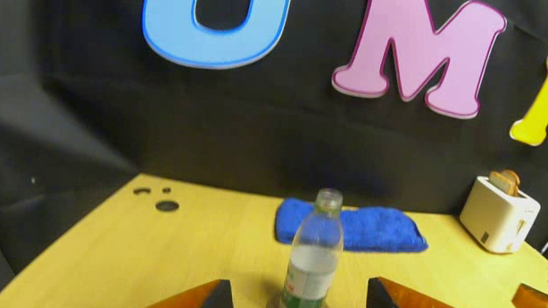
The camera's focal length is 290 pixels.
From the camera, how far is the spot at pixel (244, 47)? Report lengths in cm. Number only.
48.6

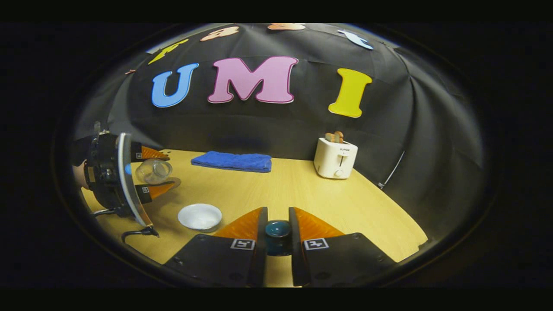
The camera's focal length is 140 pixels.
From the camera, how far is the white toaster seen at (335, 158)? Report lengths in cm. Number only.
46.6

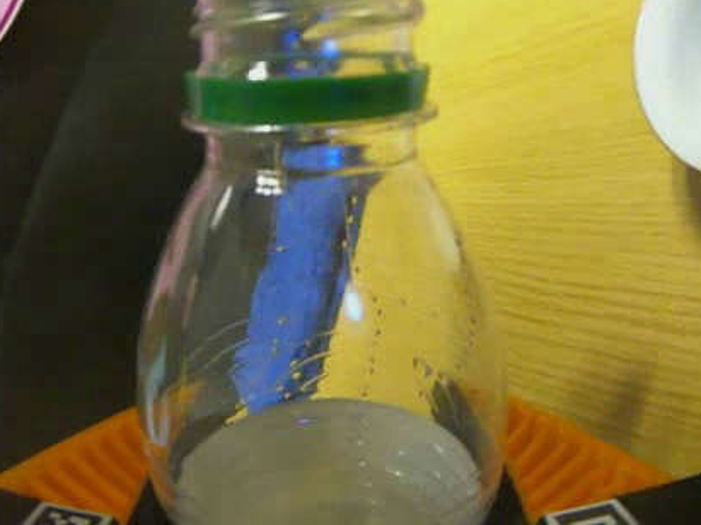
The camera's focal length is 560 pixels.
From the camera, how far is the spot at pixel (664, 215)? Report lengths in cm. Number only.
16.8

